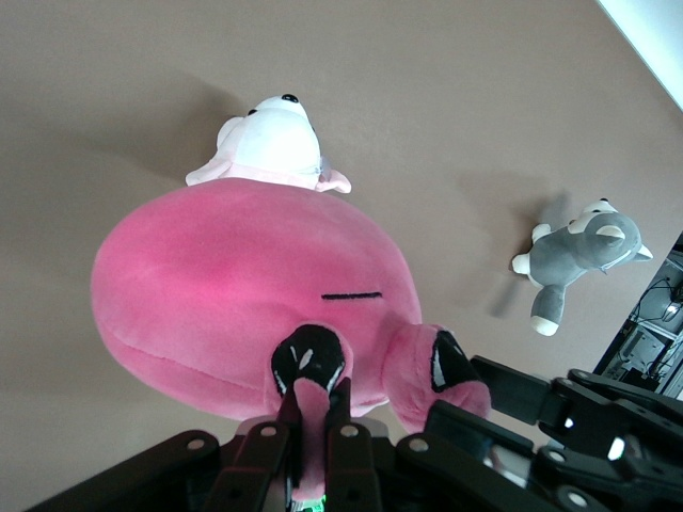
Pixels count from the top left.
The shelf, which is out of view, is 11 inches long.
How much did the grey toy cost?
I can't tell its price from the photo.
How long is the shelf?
11 inches
Depth to the spot at pixel (151, 326), please. (in millimeters) Return JSON.
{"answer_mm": 179}
ok so the pale plush at (272, 143) and the spot at pixel (142, 195), which one is further away from the camera in this shot
Return JSON.
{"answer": "spot at pixel (142, 195)"}
Given the spot at pixel (348, 444) and the spot at pixel (15, 313), return the one closer to the camera. Return JSON.
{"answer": "spot at pixel (348, 444)"}
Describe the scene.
A black gripper is holding a big pink plush toy by one of its limbs. Behind it, a white plush with pinkish parts and a grey and white plush lie on a plain beige surface. Some cables and equipment are visible at the right edge.
What's the front-to-back distance from the spot at pixel (499, 493) to the spot at pixel (651, 88), relative to the camera, in millimeters? Return JSON.
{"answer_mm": 722}
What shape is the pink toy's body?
It is a plump, rounded oval.
